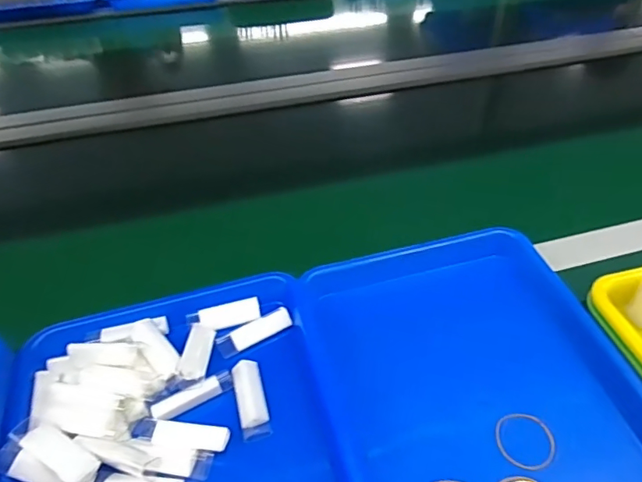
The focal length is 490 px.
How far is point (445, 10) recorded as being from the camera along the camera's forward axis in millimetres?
1443

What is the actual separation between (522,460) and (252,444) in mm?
210

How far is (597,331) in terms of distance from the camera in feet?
1.37

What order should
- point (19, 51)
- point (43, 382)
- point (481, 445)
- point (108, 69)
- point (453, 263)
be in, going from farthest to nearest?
1. point (108, 69)
2. point (19, 51)
3. point (453, 263)
4. point (43, 382)
5. point (481, 445)

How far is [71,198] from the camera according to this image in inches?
74.03

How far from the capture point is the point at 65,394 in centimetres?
41.1

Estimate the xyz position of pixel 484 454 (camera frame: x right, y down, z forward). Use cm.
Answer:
(12.8, 16.6, 37.1)

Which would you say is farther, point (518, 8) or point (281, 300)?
point (518, 8)

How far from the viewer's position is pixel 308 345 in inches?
17.03

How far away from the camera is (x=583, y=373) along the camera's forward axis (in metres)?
0.40

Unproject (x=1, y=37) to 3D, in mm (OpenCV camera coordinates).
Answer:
(-656, -418, 1084)

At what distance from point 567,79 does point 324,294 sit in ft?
6.39

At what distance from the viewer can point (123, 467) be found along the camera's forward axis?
0.37 m

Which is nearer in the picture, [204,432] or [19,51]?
[204,432]

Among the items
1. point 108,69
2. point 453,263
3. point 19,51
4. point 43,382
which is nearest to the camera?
point 43,382

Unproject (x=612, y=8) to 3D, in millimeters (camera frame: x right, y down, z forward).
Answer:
(873, -691, 1455)

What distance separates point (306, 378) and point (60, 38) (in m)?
1.08

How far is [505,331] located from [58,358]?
1.295 ft

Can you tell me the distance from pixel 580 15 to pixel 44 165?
1799 millimetres

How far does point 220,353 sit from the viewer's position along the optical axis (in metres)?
0.44

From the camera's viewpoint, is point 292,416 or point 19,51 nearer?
point 292,416

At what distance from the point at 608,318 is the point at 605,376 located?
0.06 metres

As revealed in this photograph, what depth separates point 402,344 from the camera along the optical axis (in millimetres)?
428
